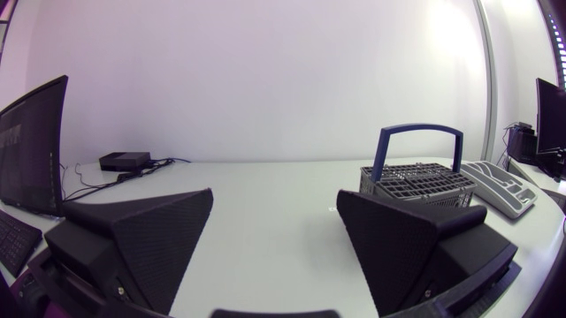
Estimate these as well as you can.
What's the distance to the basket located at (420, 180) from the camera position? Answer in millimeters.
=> 283 mm.
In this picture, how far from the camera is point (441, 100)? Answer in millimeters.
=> 767 mm.
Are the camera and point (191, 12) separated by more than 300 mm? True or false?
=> True.
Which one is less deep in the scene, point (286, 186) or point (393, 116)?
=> Point (286, 186).
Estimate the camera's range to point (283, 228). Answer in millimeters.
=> 375 mm.
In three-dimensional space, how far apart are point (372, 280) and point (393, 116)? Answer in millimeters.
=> 891 mm.
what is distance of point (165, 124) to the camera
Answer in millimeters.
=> 769 mm.
